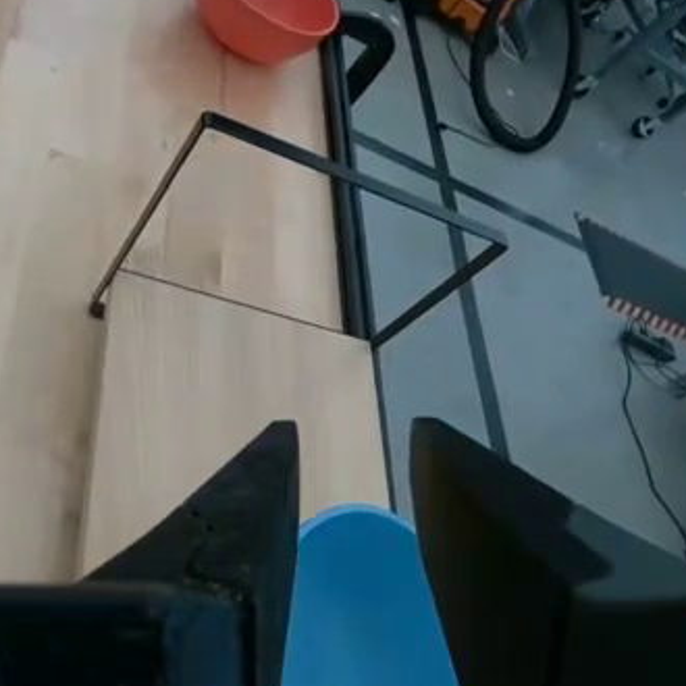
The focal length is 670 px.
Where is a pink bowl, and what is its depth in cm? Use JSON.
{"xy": [271, 21], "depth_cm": 59.5}
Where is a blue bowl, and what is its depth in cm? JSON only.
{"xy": [368, 651], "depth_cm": 31.0}
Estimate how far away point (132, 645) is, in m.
0.04
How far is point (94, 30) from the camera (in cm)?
56.6
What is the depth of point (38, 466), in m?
0.38
